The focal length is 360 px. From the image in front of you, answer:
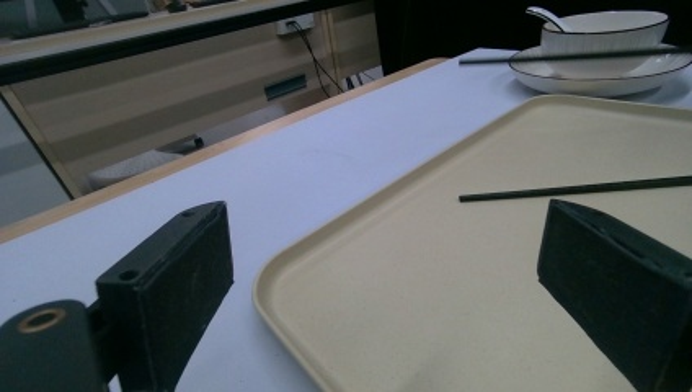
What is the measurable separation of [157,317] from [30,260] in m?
0.33

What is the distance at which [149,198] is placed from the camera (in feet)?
1.16

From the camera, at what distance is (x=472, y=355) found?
6.52 inches

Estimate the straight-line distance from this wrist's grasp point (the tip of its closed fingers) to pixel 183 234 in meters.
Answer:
0.06

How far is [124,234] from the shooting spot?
0.30m

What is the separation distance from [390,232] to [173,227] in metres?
0.18

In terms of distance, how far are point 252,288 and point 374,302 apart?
0.07m

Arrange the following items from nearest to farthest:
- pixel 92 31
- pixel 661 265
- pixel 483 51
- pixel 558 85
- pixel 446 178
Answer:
1. pixel 661 265
2. pixel 446 178
3. pixel 558 85
4. pixel 483 51
5. pixel 92 31

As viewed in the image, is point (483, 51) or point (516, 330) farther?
point (483, 51)

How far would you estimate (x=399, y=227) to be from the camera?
0.823ft

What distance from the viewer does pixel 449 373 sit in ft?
0.53

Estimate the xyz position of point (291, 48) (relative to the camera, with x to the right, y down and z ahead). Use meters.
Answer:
(-0.221, -0.596, 1.422)

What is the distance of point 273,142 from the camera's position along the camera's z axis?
41.9cm

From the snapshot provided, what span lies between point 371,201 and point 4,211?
1313 millimetres

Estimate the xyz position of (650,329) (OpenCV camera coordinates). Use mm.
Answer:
(57, 25, 66)

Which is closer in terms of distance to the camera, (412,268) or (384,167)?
(412,268)

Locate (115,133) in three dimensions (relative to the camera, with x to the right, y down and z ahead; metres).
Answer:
(-0.786, -0.215, 1.195)

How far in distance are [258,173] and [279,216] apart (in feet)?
0.29

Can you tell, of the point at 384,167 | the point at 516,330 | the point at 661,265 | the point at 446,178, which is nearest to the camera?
the point at 661,265

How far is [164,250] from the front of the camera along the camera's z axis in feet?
0.23

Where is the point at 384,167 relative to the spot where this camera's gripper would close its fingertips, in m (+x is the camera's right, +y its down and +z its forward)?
(0.026, -0.034, 0.216)

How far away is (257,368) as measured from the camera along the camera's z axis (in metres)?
0.18

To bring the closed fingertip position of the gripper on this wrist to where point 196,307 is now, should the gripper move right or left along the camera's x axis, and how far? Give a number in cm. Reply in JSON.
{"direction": "left", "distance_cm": 4.2}

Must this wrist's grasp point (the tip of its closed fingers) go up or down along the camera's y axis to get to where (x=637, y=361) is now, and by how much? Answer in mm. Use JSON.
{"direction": "down", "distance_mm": 25}

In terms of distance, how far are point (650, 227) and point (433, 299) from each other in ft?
0.47

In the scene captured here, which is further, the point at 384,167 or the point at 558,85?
the point at 558,85

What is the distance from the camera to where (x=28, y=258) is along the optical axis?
296mm
